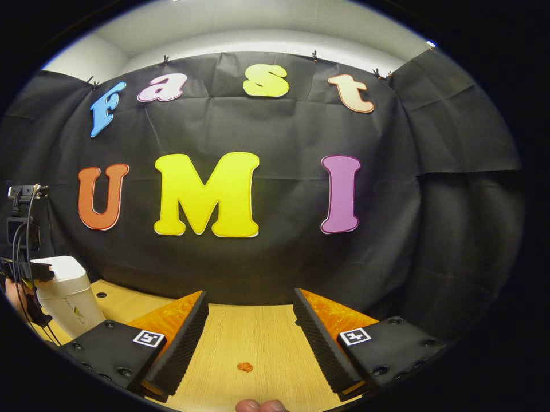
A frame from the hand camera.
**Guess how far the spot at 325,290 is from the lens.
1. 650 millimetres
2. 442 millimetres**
1

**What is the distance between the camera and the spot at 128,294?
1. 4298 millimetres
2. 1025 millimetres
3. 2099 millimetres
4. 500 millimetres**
4

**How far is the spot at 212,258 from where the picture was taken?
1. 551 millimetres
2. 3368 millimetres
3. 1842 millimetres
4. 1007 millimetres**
1

